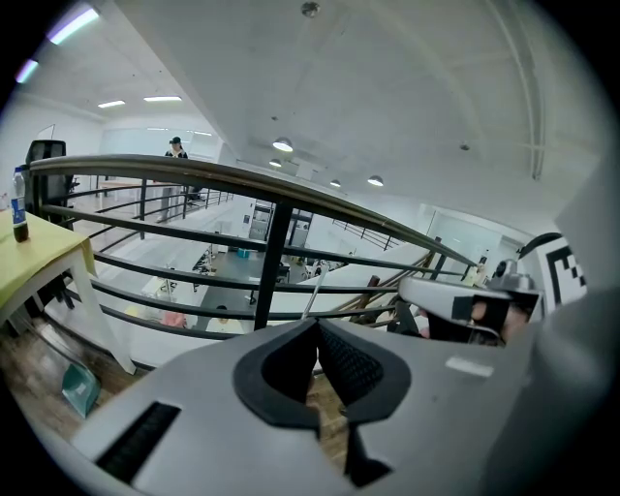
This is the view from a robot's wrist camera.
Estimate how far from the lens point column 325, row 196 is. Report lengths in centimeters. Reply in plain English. Point column 325, row 196 sits about 50 centimeters away.
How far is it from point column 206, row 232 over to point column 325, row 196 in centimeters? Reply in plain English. Around 43 centimeters.
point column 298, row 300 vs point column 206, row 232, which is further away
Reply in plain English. Farther: point column 298, row 300
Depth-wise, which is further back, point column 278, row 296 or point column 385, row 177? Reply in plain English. I'd go with point column 385, row 177.
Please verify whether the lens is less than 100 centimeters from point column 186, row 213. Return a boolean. False
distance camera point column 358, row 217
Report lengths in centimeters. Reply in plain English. 57 centimeters.
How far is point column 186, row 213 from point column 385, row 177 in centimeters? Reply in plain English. Just about 576 centimeters.
